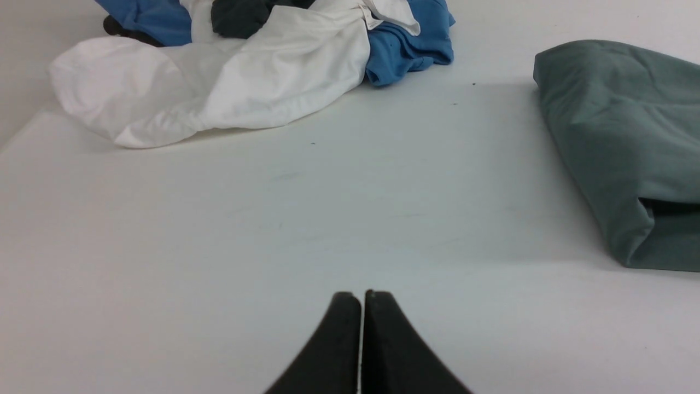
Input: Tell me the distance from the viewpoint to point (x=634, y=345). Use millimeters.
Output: around 273 mm
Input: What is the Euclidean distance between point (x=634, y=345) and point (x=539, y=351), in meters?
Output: around 0.053 m
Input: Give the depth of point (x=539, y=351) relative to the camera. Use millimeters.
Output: around 270 mm
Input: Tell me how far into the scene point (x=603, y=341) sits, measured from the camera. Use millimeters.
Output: around 274 mm
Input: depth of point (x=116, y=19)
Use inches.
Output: around 21.8 in
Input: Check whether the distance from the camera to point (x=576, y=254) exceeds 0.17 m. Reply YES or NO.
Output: YES
